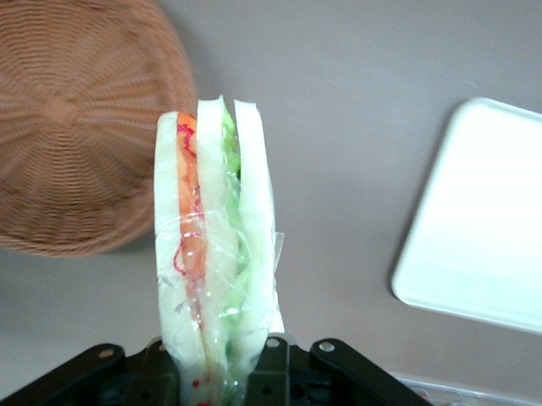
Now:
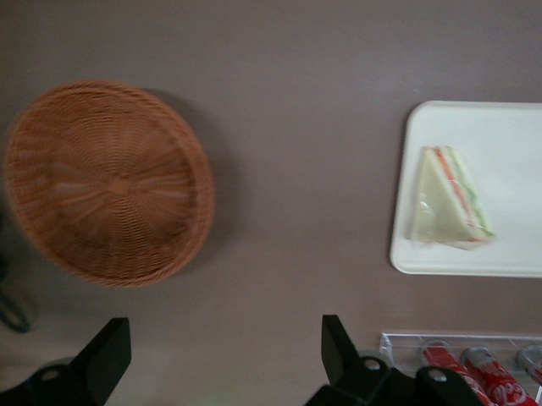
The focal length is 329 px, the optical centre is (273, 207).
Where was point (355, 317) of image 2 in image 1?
hidden
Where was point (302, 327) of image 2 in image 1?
hidden
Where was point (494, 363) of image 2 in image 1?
out of view
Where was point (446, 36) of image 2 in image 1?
[523, 24]
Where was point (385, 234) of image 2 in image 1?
[392, 251]
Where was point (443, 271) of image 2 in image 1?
[446, 309]
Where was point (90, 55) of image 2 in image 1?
out of view
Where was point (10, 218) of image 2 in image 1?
out of view
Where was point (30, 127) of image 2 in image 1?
out of view
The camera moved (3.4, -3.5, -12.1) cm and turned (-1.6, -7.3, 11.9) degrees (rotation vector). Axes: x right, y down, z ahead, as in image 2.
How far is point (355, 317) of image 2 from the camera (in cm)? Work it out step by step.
Match in image 1: hidden, so can't triangulate
Depth by eye ≈ 56.3 cm
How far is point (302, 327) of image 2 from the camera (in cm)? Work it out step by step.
Match in image 1: hidden, so can't triangulate
Depth by eye ≈ 57.2 cm
